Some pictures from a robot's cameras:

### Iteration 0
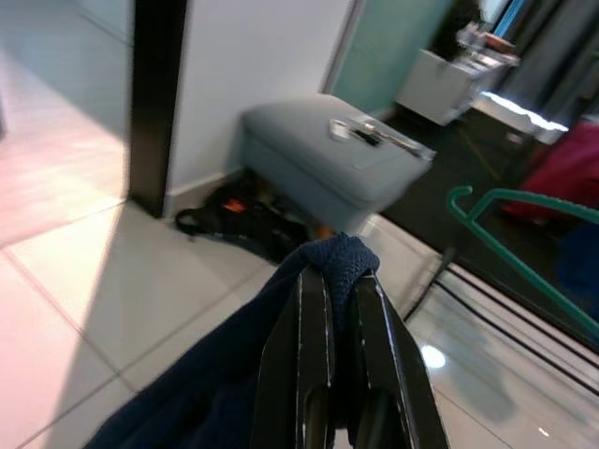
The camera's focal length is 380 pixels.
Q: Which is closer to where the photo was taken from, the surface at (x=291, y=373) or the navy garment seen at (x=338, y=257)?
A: surface at (x=291, y=373)
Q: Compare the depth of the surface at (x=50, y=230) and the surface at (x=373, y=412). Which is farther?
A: surface at (x=50, y=230)

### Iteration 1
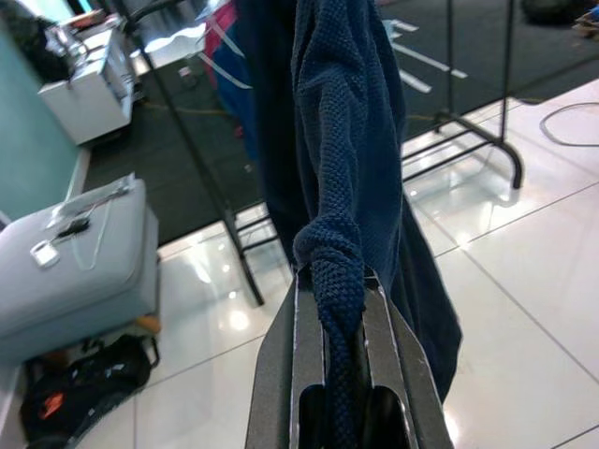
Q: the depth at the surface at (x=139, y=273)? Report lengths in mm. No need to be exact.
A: 1060
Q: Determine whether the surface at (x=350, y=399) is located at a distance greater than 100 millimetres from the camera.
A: no

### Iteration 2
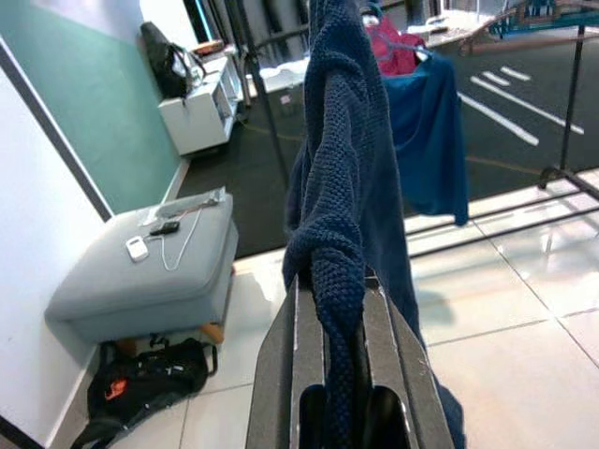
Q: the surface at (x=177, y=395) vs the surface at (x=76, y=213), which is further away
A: surface at (x=76, y=213)
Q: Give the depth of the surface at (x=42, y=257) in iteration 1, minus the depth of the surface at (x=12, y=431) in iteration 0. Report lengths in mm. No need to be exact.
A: 359
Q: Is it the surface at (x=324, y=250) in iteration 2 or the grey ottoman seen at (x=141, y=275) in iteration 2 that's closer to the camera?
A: surface at (x=324, y=250) in iteration 2

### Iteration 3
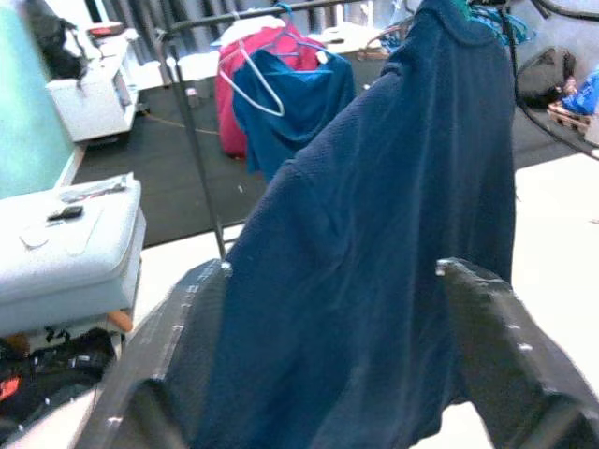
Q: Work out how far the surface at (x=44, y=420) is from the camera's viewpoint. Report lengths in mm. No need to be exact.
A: 989
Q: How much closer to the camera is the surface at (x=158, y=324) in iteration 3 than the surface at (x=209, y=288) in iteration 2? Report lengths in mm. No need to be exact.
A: 980
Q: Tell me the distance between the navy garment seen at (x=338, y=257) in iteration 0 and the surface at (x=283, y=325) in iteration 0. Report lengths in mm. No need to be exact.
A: 22
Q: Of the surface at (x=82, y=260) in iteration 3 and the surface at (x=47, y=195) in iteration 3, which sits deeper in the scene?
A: surface at (x=47, y=195) in iteration 3
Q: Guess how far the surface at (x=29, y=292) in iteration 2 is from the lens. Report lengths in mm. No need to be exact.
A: 1050
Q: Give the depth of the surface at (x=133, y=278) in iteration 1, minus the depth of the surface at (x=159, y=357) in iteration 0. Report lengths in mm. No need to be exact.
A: 141
